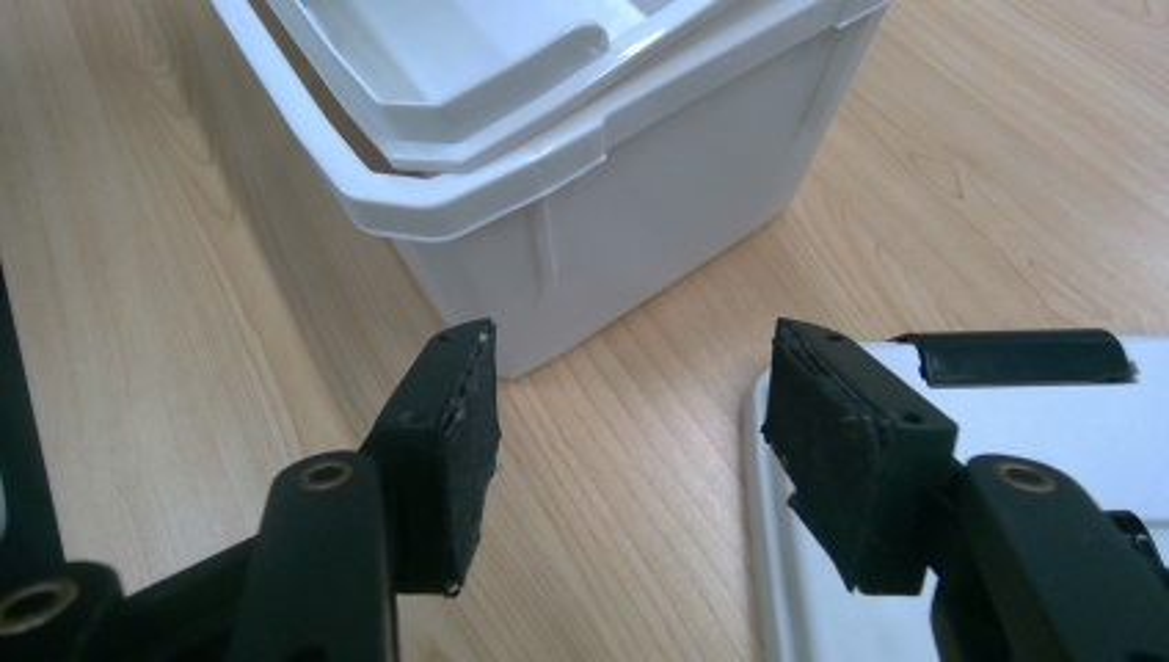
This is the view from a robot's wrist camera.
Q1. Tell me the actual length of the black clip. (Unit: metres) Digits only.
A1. 0.069

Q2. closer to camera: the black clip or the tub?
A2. tub

